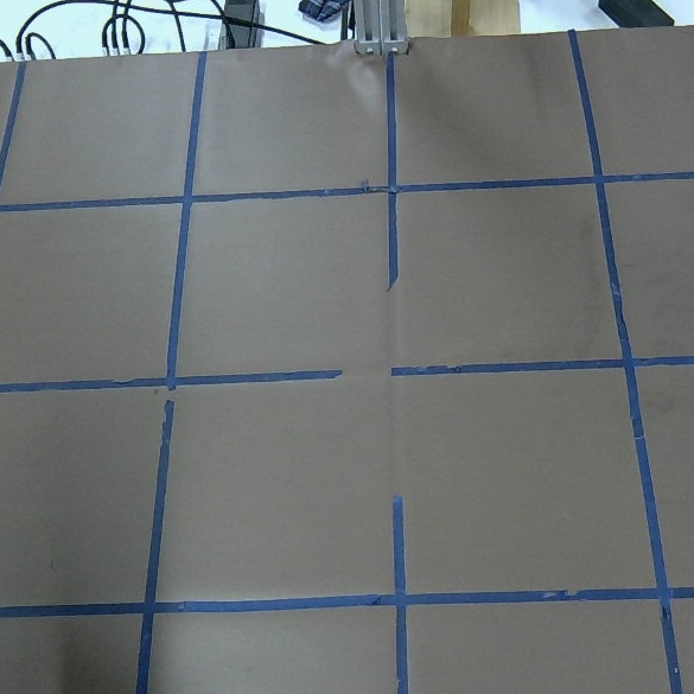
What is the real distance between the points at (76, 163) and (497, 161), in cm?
52.0
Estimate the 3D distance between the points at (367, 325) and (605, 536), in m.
0.333
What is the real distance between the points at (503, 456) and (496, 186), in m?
0.336
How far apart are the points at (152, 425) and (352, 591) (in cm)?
27.5
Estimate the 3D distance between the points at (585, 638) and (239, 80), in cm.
78.9
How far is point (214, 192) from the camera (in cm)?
99.2
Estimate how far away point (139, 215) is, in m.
0.989
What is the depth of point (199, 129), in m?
1.035
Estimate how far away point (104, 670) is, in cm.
77.3
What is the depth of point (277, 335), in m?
0.910
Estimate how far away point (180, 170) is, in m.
1.007
